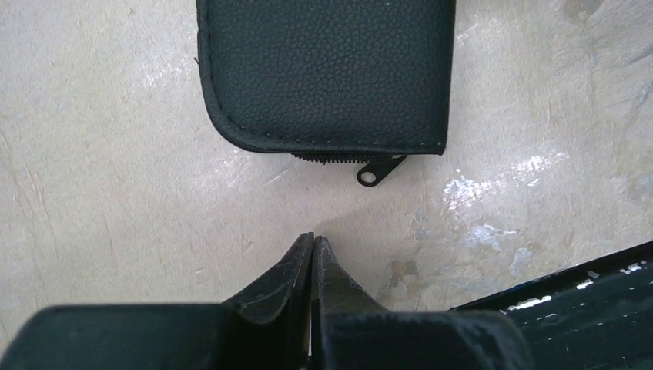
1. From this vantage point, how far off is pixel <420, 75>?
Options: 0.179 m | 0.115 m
0.115 m
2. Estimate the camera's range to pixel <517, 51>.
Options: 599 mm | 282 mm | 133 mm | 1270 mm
133 mm
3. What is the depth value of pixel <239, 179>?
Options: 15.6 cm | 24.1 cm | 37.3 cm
15.6 cm
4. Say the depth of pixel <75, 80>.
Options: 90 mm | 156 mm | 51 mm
156 mm
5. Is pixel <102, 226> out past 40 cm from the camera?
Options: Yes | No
No
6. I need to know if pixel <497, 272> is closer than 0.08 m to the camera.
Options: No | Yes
No
